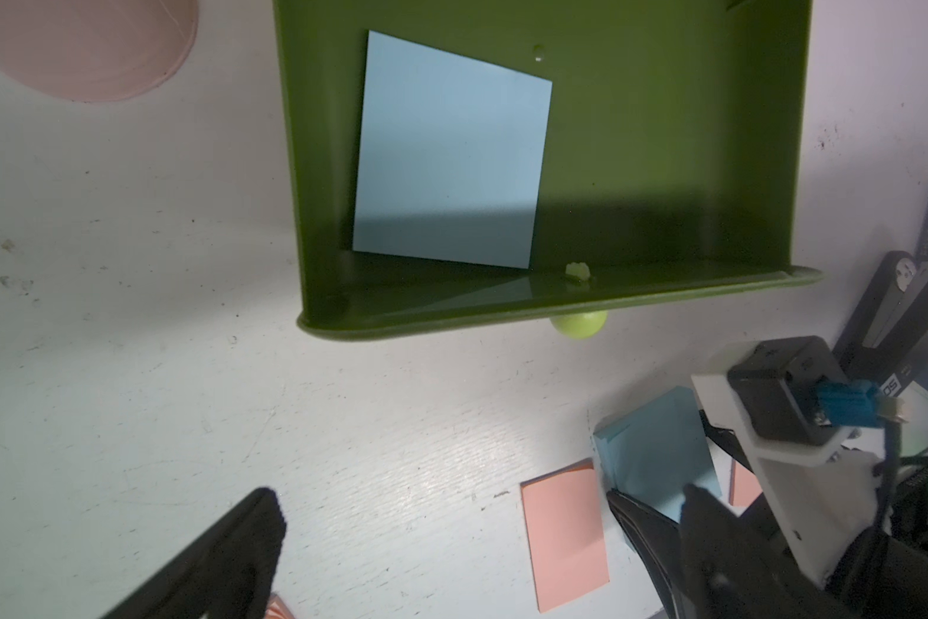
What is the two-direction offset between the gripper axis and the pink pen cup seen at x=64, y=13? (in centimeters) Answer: 14.1 cm left, then 10.4 cm up.
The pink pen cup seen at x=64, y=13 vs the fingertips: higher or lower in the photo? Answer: Higher.
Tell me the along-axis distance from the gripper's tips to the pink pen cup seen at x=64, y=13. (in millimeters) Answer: Roughly 93 mm.
